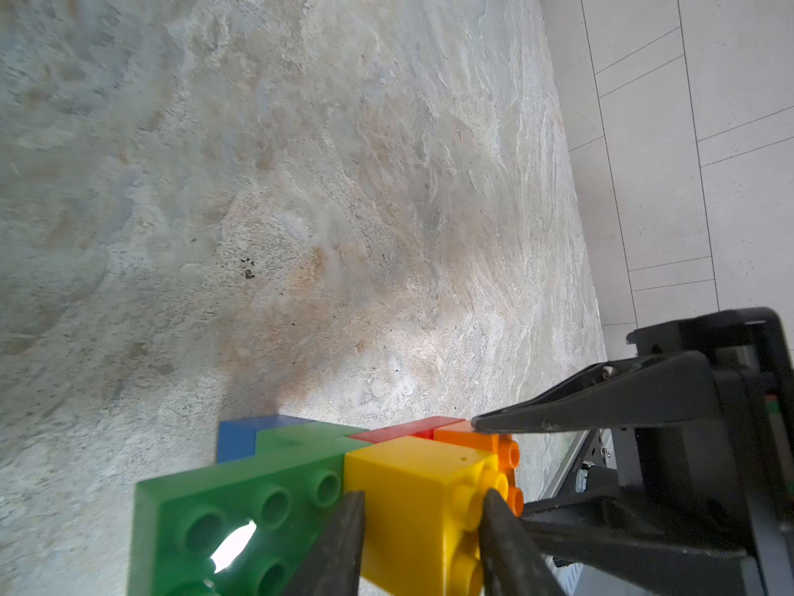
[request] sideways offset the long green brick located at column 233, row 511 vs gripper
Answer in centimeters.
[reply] left 4.3cm
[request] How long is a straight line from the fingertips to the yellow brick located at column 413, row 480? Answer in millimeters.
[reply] 20mm
